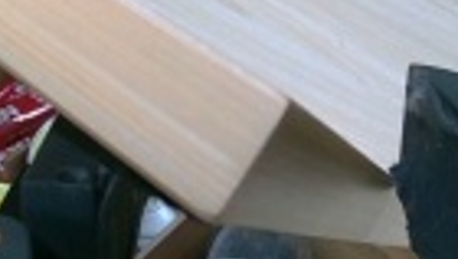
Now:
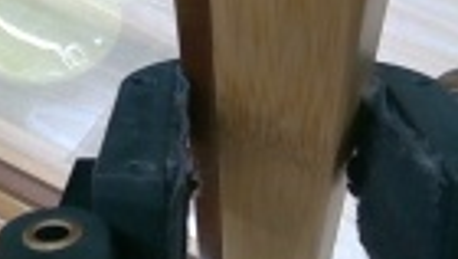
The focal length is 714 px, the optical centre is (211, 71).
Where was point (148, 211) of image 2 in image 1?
on the gripper
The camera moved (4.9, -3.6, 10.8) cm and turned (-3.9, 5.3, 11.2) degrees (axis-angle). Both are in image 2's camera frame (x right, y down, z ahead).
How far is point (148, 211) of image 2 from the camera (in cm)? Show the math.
Match in image 1: it moves with the camera, so can't triangulate
Estimated depth: about 7.2 cm
